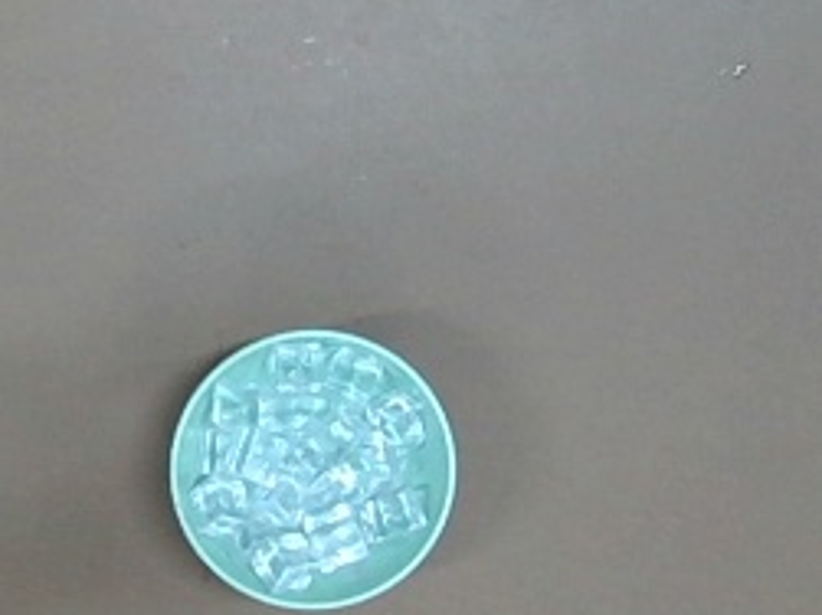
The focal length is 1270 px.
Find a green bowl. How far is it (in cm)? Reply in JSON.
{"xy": [384, 564], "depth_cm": 60.3}
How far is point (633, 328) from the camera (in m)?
0.639
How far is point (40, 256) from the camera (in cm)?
63.6
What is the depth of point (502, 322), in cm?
63.9
